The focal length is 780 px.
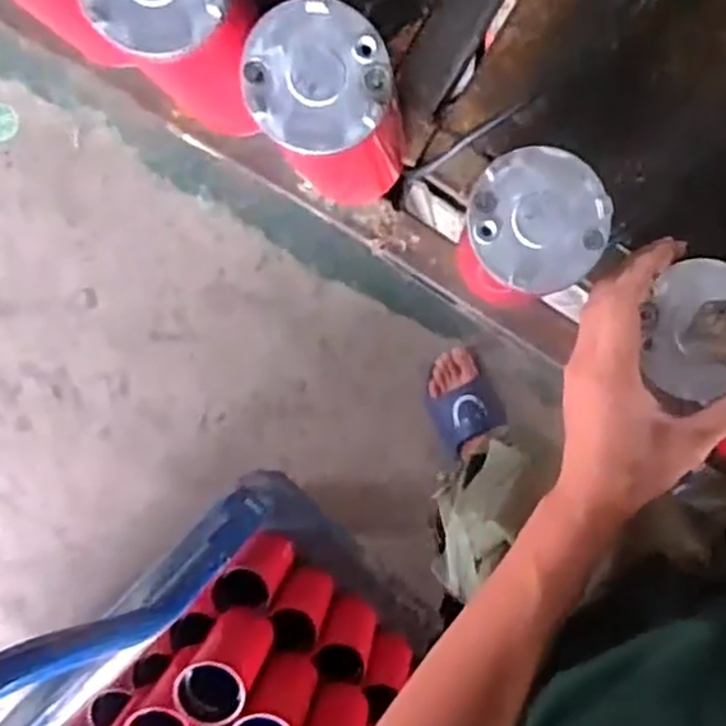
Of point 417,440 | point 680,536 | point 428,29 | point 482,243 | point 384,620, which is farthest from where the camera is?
point 417,440

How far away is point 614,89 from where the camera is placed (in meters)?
0.565

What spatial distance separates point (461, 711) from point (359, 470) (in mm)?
1062

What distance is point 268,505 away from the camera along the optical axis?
3.842 ft

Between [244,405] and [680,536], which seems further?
[244,405]

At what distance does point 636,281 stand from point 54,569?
1.412 m

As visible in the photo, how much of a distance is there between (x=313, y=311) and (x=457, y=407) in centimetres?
30.7

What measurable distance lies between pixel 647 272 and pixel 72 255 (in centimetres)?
127.9

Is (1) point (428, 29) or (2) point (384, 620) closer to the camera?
(1) point (428, 29)

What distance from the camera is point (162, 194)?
4.718 ft

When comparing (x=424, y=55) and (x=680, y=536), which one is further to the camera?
(x=424, y=55)

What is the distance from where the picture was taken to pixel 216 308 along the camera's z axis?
4.779 ft

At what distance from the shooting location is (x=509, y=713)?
1.321 ft

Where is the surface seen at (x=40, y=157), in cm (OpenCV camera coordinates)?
(-54.2, -34.8, 148.4)

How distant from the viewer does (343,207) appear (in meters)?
0.590

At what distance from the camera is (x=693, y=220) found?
0.560 meters

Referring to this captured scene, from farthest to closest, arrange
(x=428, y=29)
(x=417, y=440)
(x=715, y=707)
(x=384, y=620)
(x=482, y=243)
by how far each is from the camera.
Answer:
1. (x=417, y=440)
2. (x=384, y=620)
3. (x=428, y=29)
4. (x=482, y=243)
5. (x=715, y=707)

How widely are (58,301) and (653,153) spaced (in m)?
1.191

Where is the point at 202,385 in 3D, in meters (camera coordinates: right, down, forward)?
(-0.284, 0.047, 1.493)

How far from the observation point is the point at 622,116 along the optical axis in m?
0.565

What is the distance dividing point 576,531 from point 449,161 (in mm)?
293

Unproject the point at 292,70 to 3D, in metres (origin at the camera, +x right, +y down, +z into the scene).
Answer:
(-0.032, -0.147, 0.418)

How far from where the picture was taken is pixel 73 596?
1.544 meters
